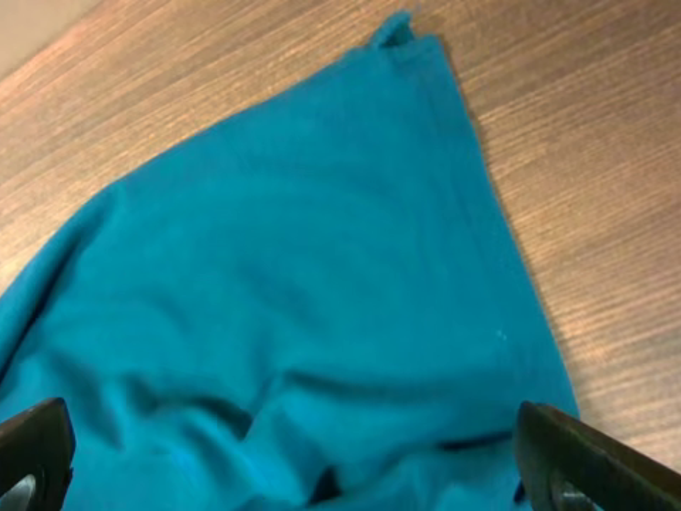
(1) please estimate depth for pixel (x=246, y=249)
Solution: 28.2 centimetres
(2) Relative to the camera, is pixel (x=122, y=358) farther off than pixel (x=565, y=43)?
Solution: Yes
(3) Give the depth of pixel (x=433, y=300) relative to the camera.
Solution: 24.7 centimetres
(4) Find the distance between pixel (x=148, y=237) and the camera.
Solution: 30.4 centimetres
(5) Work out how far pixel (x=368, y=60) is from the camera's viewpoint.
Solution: 27.6 centimetres
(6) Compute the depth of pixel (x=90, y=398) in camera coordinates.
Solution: 29.7 centimetres
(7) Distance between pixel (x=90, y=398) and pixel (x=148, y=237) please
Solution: 11.5 centimetres
